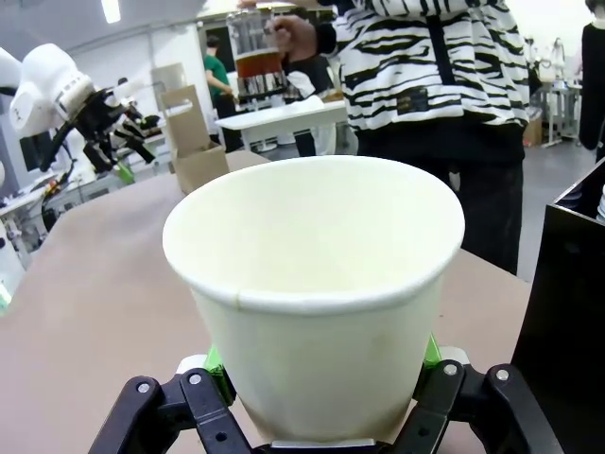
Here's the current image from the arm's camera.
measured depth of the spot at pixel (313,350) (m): 0.069
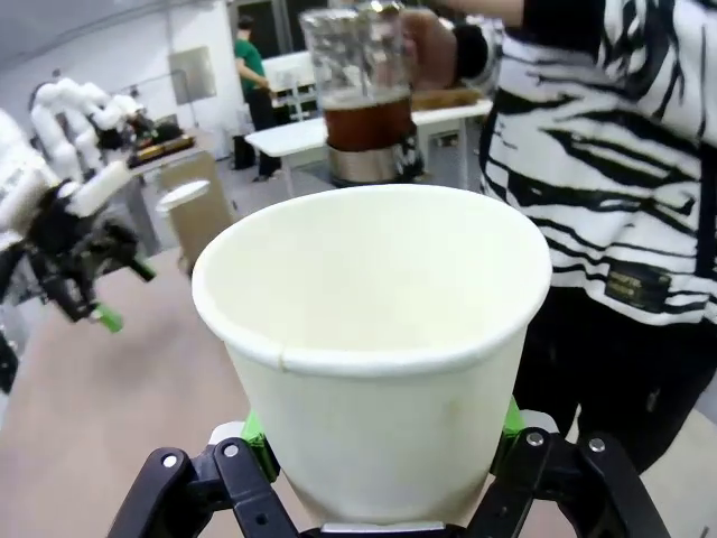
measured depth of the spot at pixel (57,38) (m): 3.545
